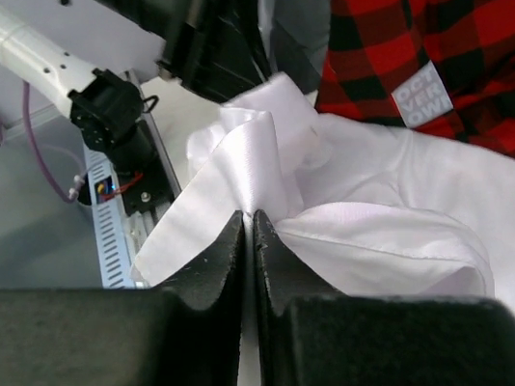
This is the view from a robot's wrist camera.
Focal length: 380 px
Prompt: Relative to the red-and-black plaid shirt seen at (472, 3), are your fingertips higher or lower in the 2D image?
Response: Lower.

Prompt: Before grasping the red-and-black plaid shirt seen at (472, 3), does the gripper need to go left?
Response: Nope.

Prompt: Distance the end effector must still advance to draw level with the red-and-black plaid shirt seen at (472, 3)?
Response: 10.7 in.

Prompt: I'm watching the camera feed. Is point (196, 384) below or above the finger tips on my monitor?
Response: Below.

